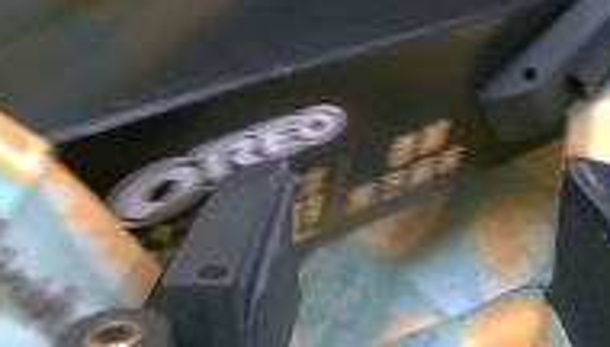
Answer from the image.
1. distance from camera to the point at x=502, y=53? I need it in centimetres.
13.8 centimeters
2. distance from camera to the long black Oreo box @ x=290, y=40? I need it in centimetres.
11.8 centimeters
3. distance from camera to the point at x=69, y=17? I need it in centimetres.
11.1 centimeters
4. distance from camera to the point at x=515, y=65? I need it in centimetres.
14.0 centimeters
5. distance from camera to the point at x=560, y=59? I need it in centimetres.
13.7 centimeters
